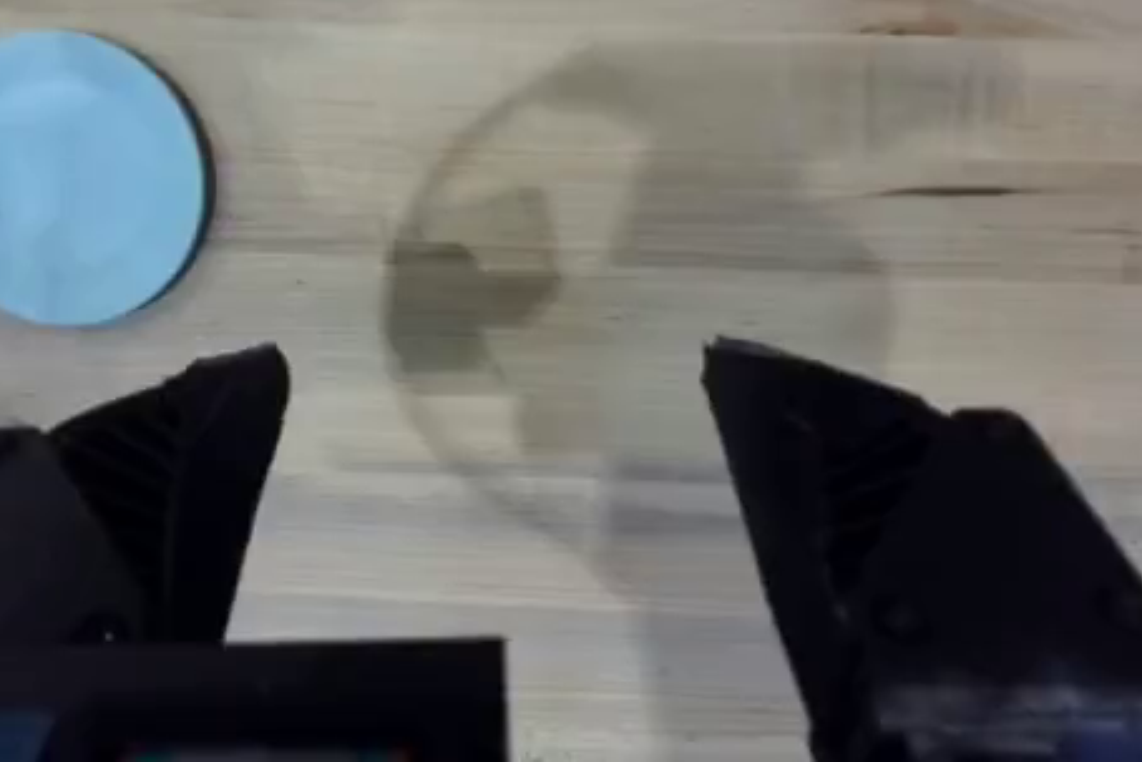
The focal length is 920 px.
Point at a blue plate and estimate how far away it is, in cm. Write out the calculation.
Position in the image: (61, 134)
Endpoints: (47, 32), (87, 324)
Size in pixels = sqrt((87 - 47)^2 + (324 - 32)^2) = 295 px
True size: about 11.4 cm
Distance = focal length * true size / size in pixels = 920 * 11.4 / 295 = 35.6 cm
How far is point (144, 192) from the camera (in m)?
0.361
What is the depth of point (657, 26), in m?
0.350
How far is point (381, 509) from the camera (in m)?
0.384
